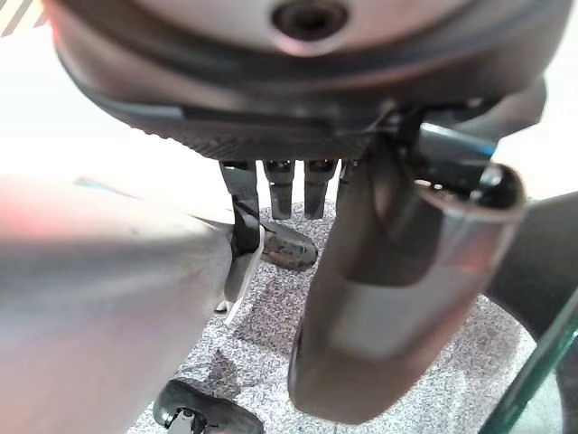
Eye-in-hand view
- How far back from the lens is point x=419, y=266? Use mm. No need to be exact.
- about 68 millimeters
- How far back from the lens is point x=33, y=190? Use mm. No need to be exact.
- about 72 millimeters
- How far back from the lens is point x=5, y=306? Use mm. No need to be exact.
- about 54 millimeters
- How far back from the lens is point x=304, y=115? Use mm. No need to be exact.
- about 58 millimeters
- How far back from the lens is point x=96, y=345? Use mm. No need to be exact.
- about 71 millimeters
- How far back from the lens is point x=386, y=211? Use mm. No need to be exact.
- about 66 millimeters
